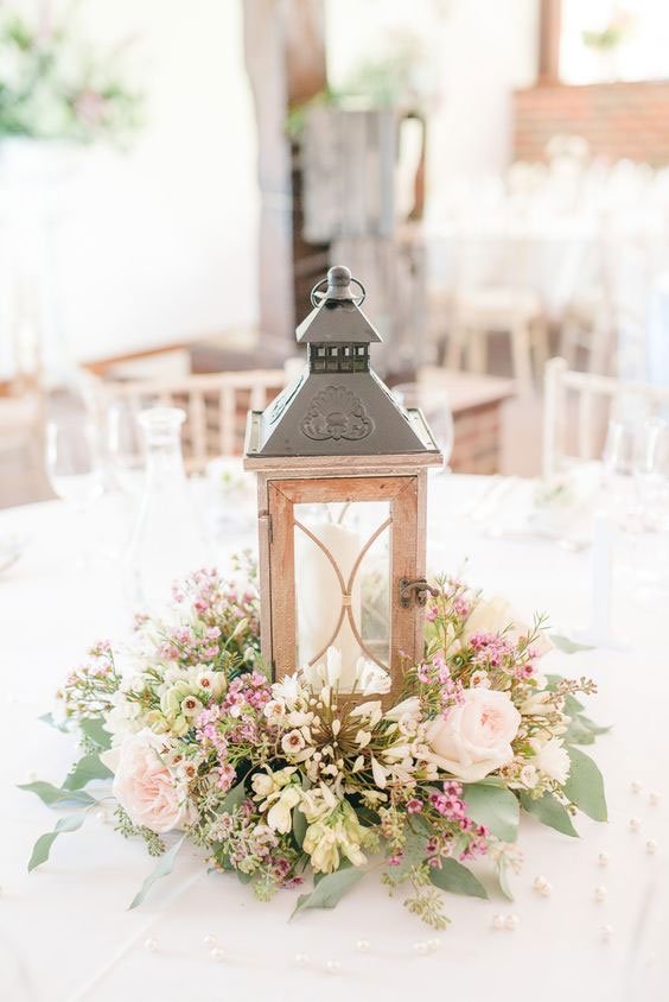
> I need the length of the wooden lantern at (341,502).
About 0.35 m
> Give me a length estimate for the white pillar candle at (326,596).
About 0.14 m
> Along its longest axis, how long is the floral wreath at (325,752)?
About 0.44 m
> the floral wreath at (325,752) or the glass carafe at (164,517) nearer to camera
The floral wreath
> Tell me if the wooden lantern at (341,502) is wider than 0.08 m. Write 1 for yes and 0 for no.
1
